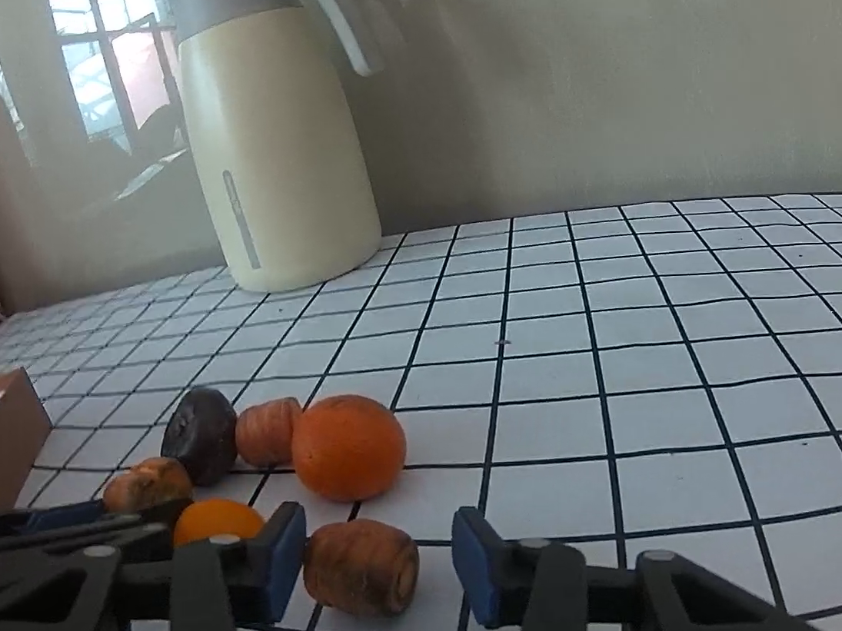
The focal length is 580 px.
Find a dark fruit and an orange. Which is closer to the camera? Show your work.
Dark fruit: pixel (199, 435), depth ≈ 23.3 cm
Orange: pixel (348, 445), depth ≈ 20.2 cm
Depths: 20.2 < 23.3
Closer to the camera: orange
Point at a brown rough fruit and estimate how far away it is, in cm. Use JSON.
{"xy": [361, 566], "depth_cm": 15.3}
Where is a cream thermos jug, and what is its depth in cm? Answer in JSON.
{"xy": [267, 115], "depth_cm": 37.7}
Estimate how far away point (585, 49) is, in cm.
40.9
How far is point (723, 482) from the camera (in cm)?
17.3
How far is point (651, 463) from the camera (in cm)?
19.1
